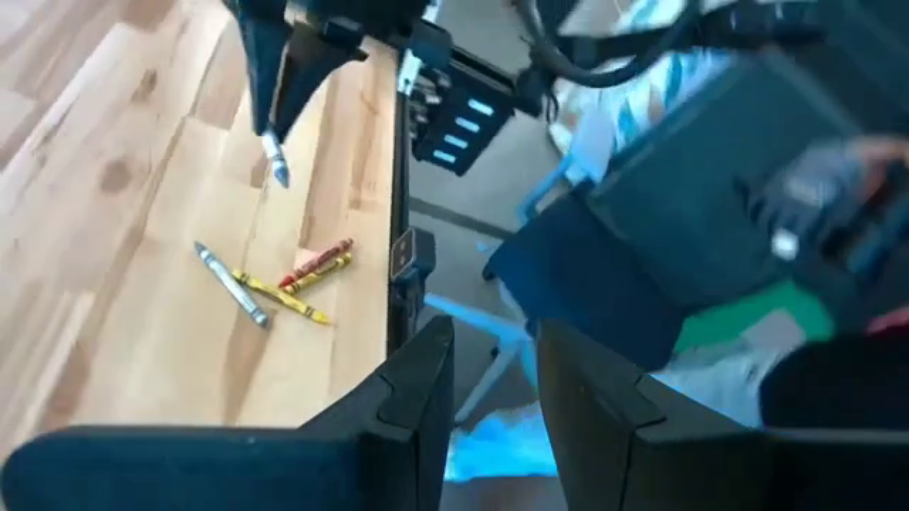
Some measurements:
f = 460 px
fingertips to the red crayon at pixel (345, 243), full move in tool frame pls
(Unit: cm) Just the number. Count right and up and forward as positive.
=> -12.5, -8.9, 34.9
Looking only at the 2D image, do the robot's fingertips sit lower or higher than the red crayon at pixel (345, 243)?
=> Lower
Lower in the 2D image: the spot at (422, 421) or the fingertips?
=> The spot at (422, 421)
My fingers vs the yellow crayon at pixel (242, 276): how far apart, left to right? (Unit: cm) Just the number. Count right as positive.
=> -19.6
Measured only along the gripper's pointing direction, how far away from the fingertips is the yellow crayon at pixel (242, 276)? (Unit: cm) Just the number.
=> 26.8
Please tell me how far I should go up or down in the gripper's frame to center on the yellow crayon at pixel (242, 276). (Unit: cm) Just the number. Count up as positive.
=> -9.2
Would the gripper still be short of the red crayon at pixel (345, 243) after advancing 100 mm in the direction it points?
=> Yes
